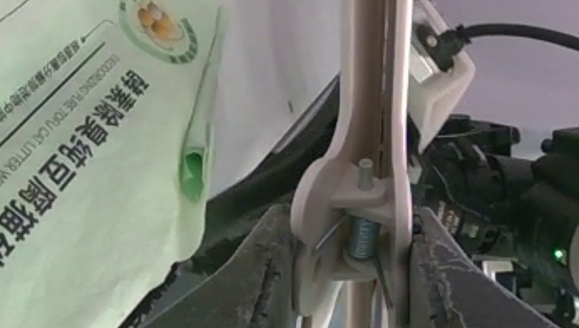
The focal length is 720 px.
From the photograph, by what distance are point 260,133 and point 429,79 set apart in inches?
7.60

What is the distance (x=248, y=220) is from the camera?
39.5 centimetres

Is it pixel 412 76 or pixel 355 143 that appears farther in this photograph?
pixel 412 76

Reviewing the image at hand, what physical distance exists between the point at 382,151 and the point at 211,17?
0.931 ft

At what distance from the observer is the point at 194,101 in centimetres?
35.1

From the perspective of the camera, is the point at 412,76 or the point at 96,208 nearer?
the point at 96,208

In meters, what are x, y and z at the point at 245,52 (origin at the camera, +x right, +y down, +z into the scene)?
(-0.028, -0.074, 0.479)

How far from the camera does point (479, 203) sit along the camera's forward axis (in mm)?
366

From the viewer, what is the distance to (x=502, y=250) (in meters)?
0.358

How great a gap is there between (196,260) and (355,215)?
0.261 meters

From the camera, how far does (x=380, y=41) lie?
0.123 metres

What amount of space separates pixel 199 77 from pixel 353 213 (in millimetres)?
243

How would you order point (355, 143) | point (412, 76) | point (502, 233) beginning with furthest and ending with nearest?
point (502, 233)
point (412, 76)
point (355, 143)

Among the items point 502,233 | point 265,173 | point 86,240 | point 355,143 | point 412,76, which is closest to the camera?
point 355,143

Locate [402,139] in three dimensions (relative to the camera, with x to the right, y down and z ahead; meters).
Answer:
(0.020, -0.004, 0.127)

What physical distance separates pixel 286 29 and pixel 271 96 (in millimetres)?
63

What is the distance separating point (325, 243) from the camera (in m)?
0.132

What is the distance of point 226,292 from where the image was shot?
0.098 m

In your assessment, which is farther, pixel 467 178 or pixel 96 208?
pixel 467 178

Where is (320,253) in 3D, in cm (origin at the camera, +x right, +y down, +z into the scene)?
(0.6, 1.6, 13.1)

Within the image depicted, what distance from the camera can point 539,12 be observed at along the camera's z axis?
0.773 metres

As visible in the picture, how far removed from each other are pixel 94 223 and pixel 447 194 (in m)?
0.176

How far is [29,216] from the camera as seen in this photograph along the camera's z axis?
0.829ft
